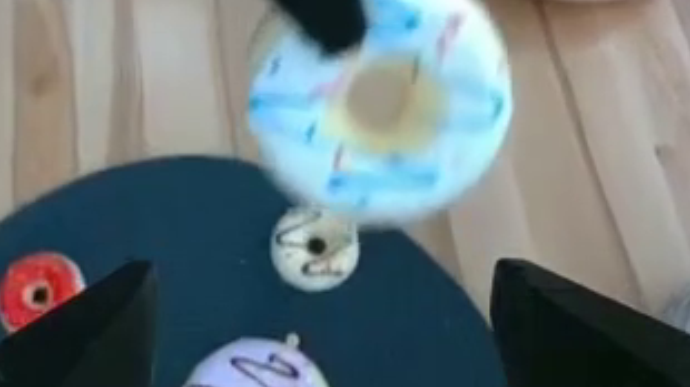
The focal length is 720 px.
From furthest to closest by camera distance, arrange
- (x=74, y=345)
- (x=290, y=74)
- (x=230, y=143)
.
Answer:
(x=230, y=143) → (x=290, y=74) → (x=74, y=345)

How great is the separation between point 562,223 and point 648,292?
0.195 ft

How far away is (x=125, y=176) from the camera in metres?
0.432

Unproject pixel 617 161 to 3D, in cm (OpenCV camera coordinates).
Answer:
(16.3, -2.0, 45.4)

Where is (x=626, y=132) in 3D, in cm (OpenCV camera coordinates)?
(17.1, -3.8, 46.1)

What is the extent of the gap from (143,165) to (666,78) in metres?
0.332

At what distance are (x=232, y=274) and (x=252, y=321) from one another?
0.096 ft

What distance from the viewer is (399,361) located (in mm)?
403

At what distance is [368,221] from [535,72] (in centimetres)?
26.9

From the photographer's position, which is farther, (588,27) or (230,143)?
(588,27)

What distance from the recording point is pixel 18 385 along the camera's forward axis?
0.065 metres

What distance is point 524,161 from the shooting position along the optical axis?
451 millimetres

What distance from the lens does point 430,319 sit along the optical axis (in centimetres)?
41.1

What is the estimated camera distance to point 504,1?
490 millimetres

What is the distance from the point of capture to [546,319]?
93mm

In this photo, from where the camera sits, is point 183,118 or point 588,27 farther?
point 588,27

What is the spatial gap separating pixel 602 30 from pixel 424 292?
0.214 meters

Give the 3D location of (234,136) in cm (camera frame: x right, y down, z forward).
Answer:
(-7.0, -3.6, 45.0)

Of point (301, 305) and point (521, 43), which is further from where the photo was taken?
point (521, 43)

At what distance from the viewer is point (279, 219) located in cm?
42.6

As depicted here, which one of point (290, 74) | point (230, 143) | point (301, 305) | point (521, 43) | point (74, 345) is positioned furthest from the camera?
point (521, 43)

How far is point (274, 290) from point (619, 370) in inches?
13.50

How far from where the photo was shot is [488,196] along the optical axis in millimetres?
443
